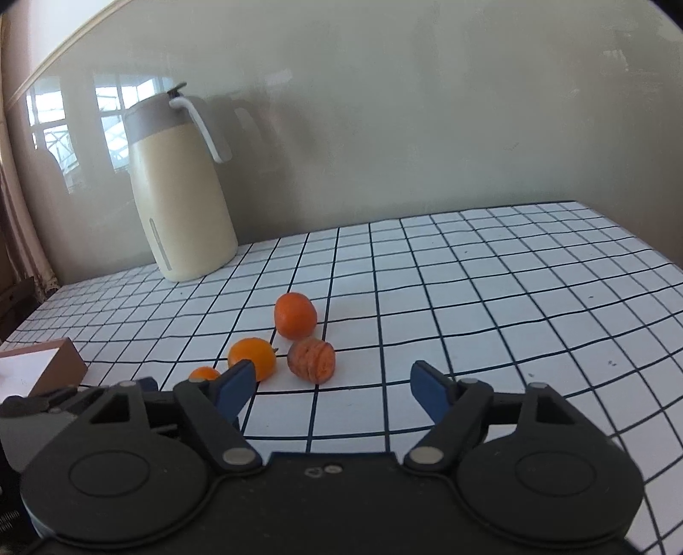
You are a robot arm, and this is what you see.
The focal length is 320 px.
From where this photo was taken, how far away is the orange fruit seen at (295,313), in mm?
252

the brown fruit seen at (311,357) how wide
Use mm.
34

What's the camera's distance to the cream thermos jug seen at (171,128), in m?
0.343

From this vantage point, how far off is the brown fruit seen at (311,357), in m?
0.209

